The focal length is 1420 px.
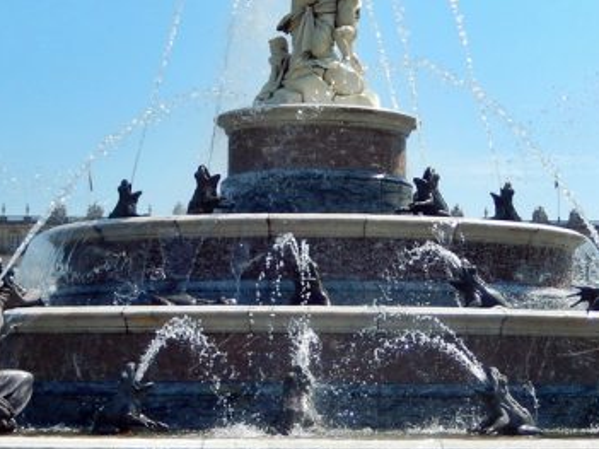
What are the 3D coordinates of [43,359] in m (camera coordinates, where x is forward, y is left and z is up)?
(13.74, 2.46, -1.30)

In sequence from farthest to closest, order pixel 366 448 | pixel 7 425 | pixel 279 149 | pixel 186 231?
pixel 279 149 → pixel 186 231 → pixel 7 425 → pixel 366 448

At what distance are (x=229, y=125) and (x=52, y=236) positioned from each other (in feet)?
12.0

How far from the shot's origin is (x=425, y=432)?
12.7m

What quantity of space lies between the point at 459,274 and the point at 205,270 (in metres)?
3.07

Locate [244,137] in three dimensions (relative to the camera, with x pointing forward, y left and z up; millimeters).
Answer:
(20829, 790, 1265)

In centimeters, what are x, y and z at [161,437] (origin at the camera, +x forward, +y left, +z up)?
(1087, 105, -163)

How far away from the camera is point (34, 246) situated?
18.8 m

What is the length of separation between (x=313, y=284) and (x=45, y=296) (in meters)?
4.06

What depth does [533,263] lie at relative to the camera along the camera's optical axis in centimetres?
1756

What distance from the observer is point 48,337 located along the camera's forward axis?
45.0 feet

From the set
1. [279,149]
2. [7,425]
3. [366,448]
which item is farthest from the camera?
[279,149]

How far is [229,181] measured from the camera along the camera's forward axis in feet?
68.3

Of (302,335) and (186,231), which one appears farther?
(186,231)

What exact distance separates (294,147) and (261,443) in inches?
428

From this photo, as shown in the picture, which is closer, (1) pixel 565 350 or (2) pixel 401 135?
(1) pixel 565 350

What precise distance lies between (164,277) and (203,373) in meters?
3.83

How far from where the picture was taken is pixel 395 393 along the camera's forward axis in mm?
13112

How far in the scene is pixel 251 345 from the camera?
13088 mm

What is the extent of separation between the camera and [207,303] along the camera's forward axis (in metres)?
16.2

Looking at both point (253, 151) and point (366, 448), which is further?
point (253, 151)

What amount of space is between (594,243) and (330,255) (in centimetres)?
588

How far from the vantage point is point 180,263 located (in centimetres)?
1680
